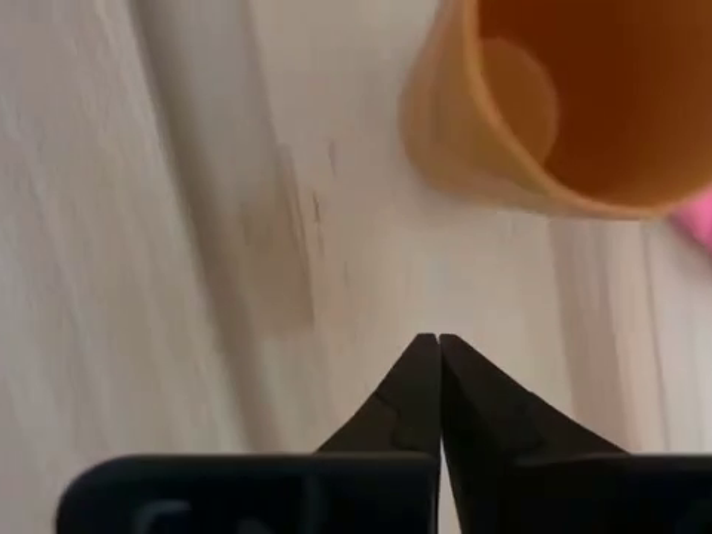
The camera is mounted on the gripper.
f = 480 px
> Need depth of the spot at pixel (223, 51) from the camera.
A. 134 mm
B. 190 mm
B
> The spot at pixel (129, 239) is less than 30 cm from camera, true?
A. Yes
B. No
A
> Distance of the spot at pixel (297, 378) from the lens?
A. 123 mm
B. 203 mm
B
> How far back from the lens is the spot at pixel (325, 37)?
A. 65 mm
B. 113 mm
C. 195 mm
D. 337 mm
C
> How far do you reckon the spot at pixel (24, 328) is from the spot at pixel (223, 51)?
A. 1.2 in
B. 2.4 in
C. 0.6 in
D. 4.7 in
D
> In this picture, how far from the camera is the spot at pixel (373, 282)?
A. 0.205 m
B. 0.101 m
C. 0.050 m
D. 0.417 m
A
